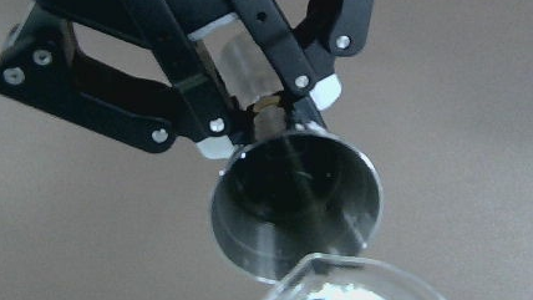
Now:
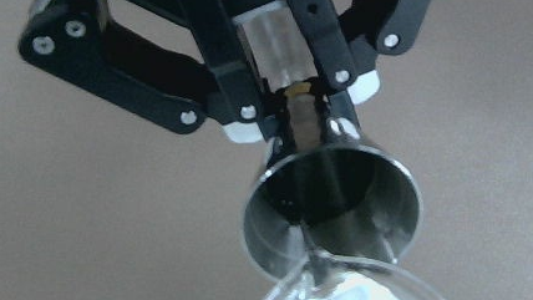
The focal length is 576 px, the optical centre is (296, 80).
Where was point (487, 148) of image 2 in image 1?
[480, 162]
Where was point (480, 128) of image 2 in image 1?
[469, 143]
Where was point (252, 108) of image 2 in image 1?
[220, 121]
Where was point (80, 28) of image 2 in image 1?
[47, 56]
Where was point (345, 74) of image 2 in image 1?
[305, 79]
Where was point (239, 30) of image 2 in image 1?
[198, 46]
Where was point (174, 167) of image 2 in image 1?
[171, 213]
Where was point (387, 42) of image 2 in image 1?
[340, 44]
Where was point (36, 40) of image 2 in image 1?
[7, 71]
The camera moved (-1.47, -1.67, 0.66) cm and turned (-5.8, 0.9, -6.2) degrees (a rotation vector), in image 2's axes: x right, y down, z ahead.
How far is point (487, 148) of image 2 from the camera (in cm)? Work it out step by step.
Match in image 1: (480, 162)
Lens distortion: small
Corrected for the turn = (480, 162) rotated by (5.8, -0.9, 6.2) degrees = (462, 122)
Parallax in y = 122 - 148 = -26 px
Pixels from centre = 122 - 80 = 42 px
Depth = (focal length × move down - pixels from centre × move ahead) / parallax = (576 × (-1.67) - 42 × 0.66) / (-26) = (-961.92 - 27.72) / (-26) = -989.64 / (-26) = 38.1 cm
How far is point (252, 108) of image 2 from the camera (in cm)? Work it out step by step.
Match in image 1: (220, 121)
Lens distortion: small
Corrected for the turn = (220, 121) rotated by (5.8, -0.9, 6.2) degrees = (210, 54)
Parallax in y = 54 - 108 = -54 px
Pixels from centre = 54 - 80 = -26 px
Depth = (focal length × move down - pixels from centre × move ahead) / parallax = (576 × (-1.67) - (-26) × 0.66) / (-54) = (-961.92 - (-17.16)) / (-54) = -944.76 / (-54) = 17.5 cm
